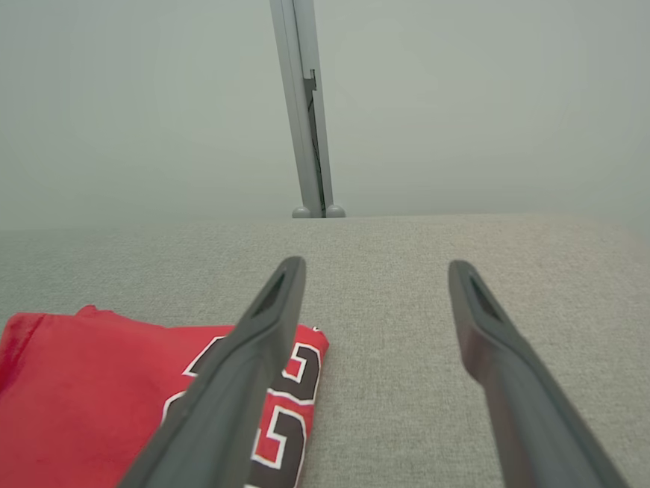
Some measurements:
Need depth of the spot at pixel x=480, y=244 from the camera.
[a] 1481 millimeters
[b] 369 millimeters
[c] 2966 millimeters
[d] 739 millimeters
[b]
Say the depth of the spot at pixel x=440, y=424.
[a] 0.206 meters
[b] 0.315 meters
[a]
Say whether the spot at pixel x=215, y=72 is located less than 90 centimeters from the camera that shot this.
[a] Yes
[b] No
[a]
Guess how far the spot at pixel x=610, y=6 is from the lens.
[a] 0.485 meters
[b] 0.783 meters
[a]
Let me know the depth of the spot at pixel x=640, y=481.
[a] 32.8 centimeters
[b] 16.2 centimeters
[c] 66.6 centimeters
[b]
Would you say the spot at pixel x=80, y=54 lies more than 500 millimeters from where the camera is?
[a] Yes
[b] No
[a]
